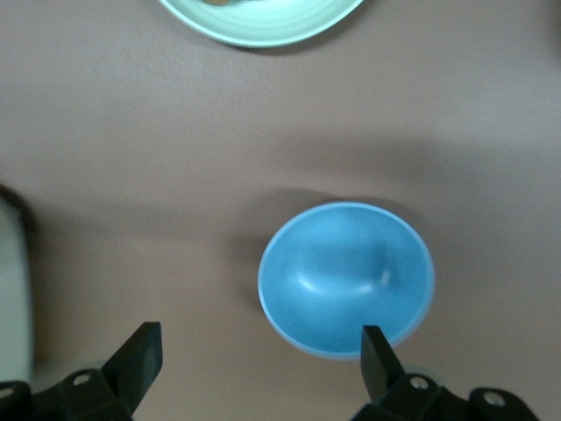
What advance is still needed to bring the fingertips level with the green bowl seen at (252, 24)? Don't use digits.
Four inches

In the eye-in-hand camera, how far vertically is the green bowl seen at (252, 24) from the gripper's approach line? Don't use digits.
Eight inches up

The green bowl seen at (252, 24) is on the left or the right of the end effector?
Left

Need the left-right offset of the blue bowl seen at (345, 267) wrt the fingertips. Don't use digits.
Three inches right

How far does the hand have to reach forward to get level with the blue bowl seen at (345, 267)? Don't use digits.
Six inches

